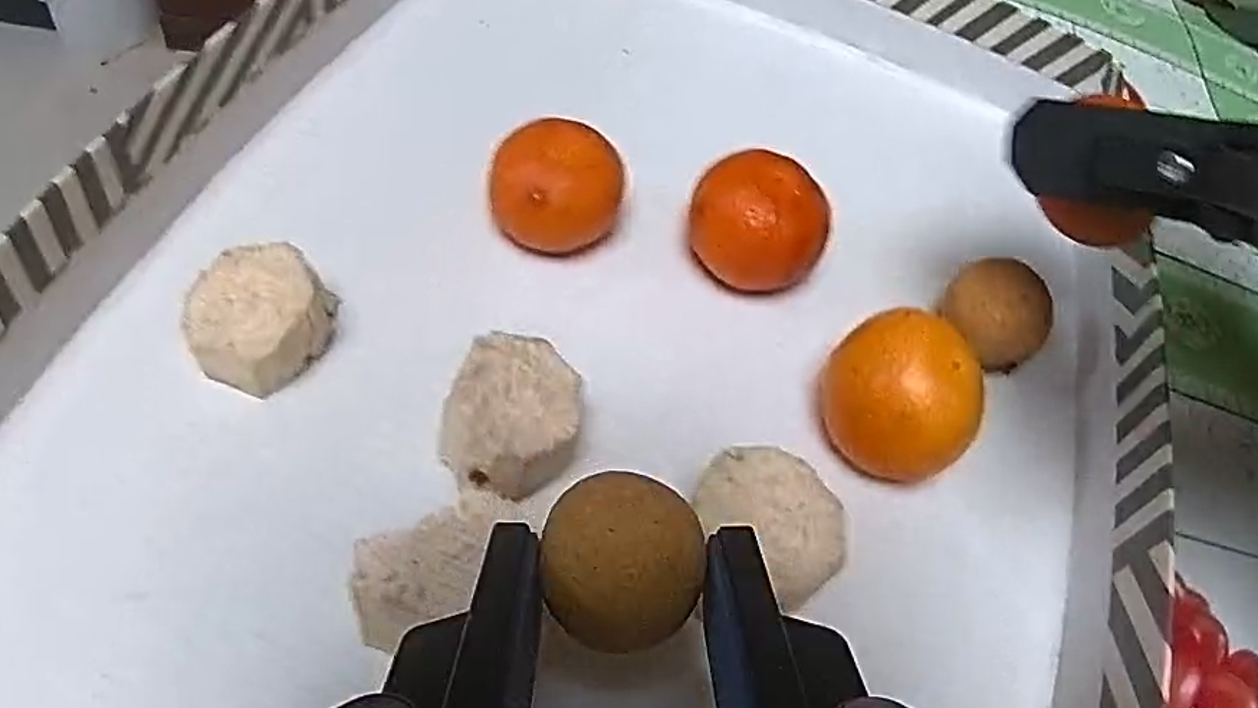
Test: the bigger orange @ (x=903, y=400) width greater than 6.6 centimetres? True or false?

false

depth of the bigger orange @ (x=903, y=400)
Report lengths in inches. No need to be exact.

Somewhere near 6 inches.

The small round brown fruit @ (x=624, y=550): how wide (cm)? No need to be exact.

2 centimetres, roughly.

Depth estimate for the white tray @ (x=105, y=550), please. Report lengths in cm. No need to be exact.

Its depth is about 14 centimetres.

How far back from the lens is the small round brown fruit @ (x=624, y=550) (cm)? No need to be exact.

I'd say 11 centimetres.

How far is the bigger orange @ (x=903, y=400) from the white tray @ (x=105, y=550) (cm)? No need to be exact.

Around 15 centimetres, point to point.

